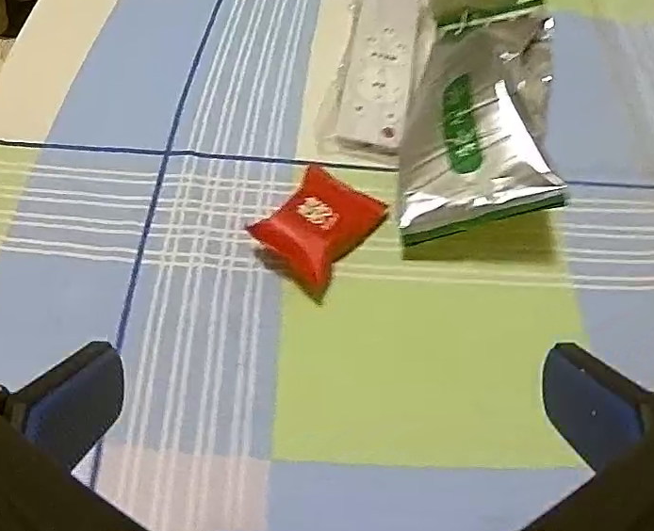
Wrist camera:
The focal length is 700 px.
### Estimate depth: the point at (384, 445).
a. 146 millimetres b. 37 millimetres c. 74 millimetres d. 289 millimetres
d. 289 millimetres

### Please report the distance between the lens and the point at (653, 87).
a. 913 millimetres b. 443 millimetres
b. 443 millimetres

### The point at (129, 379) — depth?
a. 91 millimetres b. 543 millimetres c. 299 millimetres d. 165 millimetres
c. 299 millimetres

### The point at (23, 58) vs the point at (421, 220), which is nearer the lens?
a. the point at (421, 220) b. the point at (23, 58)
a. the point at (421, 220)

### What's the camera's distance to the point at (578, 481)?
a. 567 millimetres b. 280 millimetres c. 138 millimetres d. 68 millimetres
b. 280 millimetres

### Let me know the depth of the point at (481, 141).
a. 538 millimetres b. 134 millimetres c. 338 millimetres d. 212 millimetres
c. 338 millimetres

